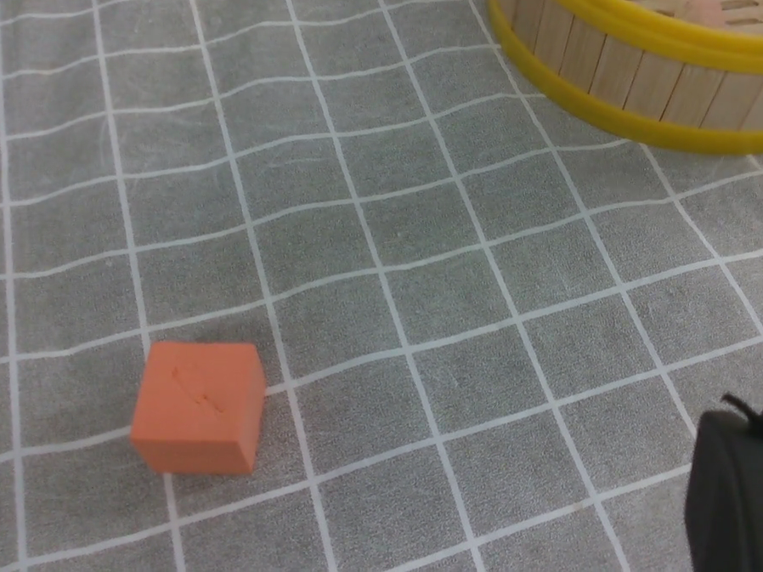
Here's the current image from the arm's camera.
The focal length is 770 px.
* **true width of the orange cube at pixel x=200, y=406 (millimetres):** 43
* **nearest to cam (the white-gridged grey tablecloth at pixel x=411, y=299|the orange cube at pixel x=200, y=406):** orange cube
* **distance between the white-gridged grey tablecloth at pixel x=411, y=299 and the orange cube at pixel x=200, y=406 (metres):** 0.100
